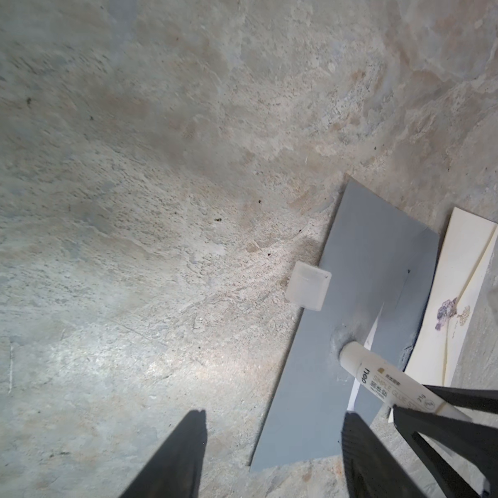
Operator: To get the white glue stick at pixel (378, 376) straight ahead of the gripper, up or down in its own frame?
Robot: down
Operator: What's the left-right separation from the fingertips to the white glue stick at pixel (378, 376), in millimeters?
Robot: 78 millimeters to the right
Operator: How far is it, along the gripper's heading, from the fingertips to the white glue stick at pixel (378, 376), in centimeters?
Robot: 8.7 centimeters
